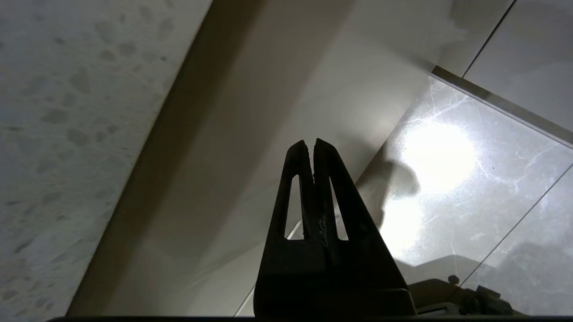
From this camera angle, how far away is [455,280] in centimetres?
79.6

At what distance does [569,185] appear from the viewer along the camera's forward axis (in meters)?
0.674
